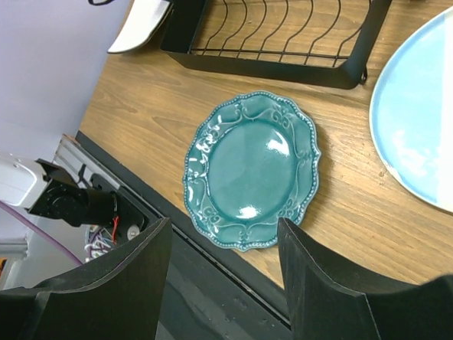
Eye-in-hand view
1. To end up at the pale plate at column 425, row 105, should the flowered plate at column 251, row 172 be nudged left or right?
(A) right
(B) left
A
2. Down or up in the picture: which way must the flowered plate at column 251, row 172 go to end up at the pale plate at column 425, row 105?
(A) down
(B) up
B
